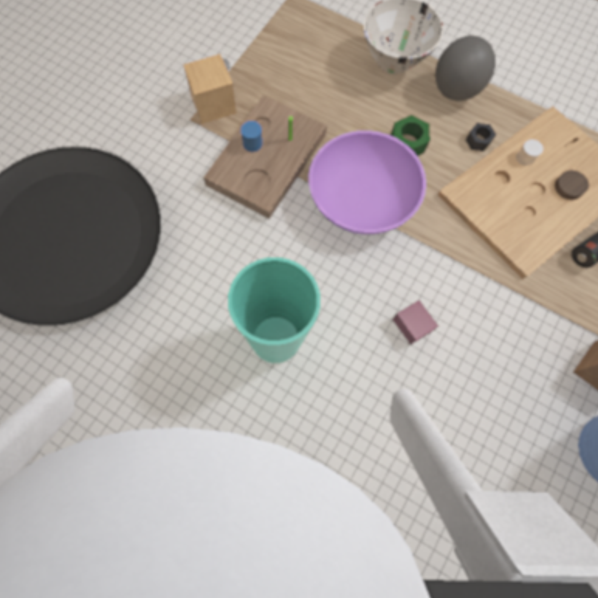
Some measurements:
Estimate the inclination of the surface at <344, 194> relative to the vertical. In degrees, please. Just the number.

90

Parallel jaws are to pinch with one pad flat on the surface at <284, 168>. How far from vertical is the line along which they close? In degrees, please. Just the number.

0

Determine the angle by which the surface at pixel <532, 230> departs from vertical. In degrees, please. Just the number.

90

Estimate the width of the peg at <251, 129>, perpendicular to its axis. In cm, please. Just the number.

2

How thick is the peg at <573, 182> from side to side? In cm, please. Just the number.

3

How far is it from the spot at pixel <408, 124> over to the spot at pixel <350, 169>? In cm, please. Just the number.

8

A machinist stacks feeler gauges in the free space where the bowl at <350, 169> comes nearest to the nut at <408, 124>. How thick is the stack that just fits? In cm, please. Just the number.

1

